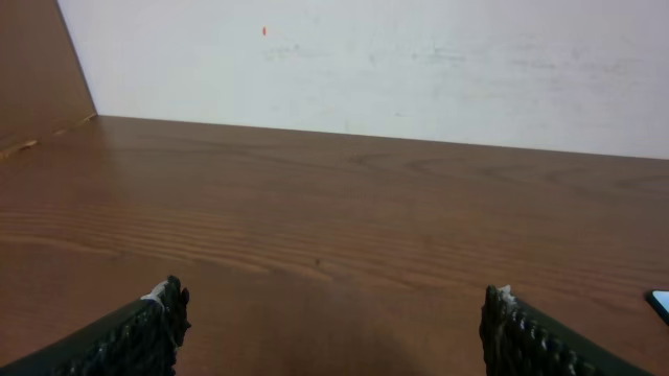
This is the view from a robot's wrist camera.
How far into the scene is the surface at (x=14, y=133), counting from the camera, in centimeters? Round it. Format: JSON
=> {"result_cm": 51}
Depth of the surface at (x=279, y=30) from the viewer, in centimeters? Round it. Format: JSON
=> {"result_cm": 55}
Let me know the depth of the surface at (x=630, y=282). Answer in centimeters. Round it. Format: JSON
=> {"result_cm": 33}
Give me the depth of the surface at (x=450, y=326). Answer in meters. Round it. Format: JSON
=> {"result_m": 0.28}
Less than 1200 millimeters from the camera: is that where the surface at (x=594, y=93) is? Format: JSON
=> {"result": true}
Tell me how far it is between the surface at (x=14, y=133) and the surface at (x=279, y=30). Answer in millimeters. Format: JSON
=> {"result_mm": 433}
